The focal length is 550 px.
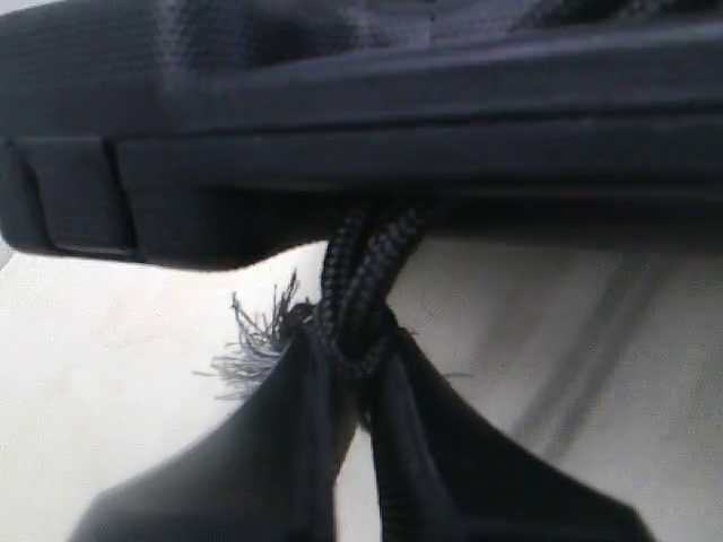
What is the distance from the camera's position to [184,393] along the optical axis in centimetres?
30.4

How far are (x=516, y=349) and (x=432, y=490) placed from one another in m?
0.184

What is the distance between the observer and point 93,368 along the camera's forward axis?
345 mm

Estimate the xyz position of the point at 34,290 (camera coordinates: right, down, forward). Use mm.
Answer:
(-234, 32, 405)

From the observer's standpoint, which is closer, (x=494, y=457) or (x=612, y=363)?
(x=494, y=457)

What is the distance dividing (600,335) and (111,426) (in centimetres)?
26.5

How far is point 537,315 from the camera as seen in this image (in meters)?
0.236

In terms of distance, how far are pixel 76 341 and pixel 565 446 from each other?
0.302 m

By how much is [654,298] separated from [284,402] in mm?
185

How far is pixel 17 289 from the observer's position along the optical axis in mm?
415

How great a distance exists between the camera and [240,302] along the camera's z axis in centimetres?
31.6

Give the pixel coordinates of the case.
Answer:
(362, 125)

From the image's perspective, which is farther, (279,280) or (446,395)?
(279,280)

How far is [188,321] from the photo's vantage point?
326mm

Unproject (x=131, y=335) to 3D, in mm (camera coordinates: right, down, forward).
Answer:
(-139, 55, 341)

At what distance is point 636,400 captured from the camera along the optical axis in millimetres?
206

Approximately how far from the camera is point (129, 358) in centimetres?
33.4

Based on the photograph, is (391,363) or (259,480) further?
(391,363)

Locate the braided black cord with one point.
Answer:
[356,283]
